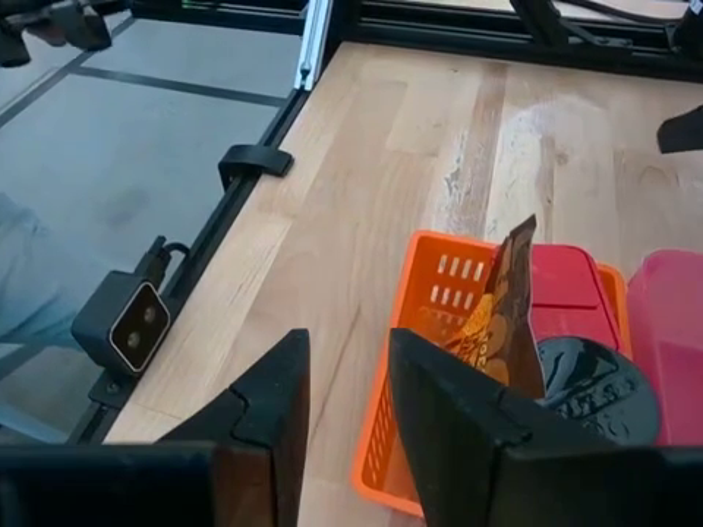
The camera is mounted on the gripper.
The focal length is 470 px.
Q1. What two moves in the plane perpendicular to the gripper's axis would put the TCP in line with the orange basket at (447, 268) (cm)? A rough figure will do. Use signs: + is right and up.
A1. [7, -4]

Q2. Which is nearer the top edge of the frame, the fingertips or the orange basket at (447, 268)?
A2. the orange basket at (447, 268)

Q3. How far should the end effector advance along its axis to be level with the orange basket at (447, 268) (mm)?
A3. 161

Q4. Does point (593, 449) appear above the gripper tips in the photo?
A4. no

